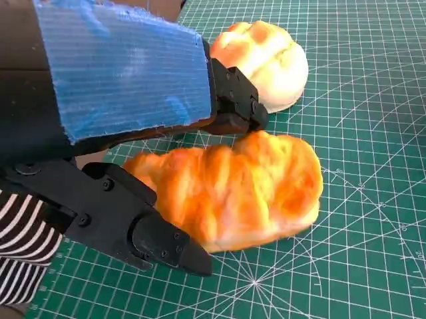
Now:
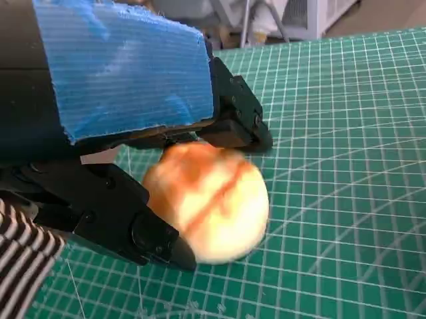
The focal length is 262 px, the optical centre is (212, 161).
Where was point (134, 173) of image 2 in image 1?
hidden
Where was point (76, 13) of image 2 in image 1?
on the gripper
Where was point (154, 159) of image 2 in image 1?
hidden
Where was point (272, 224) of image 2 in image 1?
[300, 99]
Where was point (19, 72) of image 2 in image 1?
on the gripper
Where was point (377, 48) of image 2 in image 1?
out of view
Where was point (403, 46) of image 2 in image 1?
out of view
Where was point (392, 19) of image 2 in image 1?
out of view
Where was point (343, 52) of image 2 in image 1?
out of view
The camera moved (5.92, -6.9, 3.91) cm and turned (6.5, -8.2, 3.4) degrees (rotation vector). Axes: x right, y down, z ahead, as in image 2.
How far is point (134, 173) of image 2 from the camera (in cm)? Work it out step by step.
In image 1: hidden, so can't triangulate
Depth by eye ~ 21.7 cm
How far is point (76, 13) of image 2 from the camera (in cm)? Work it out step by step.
In image 1: it moves with the camera, so can't triangulate
Depth by eye ~ 5.3 cm
